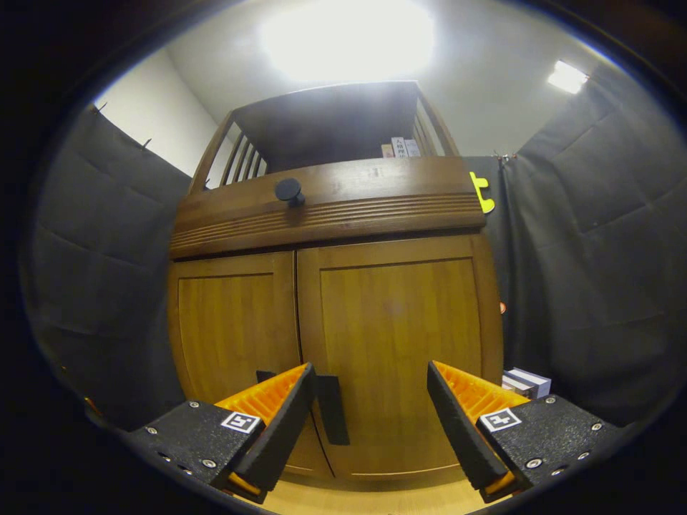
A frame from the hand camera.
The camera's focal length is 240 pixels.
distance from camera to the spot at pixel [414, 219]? It's roughly 30.3 cm from the lens.
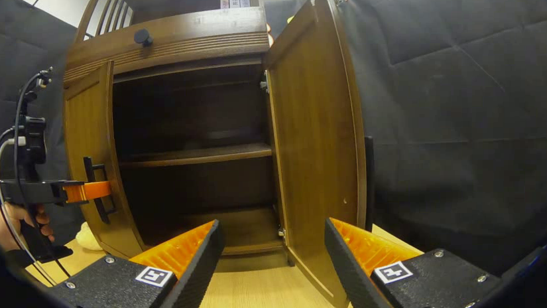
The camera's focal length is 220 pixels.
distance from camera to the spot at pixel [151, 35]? It's roughly 36.8 cm from the lens.
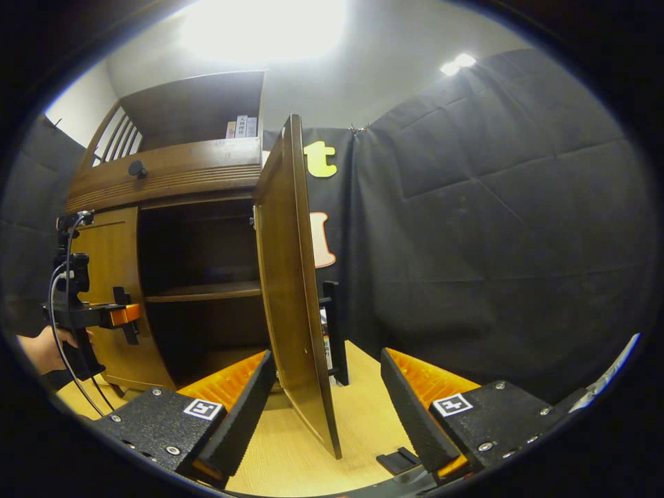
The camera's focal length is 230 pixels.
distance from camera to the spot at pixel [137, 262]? It's roughly 33.4 cm from the lens.
